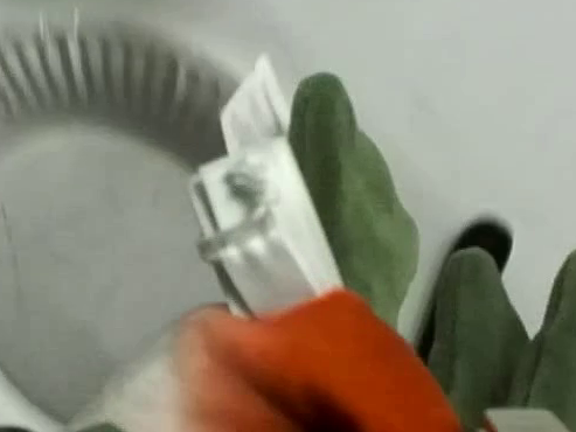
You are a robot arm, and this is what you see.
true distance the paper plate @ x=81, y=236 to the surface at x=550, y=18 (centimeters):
20.5
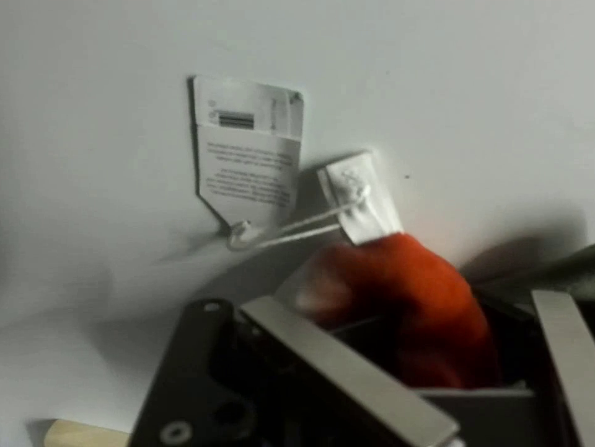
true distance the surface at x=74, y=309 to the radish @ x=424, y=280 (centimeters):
17.0
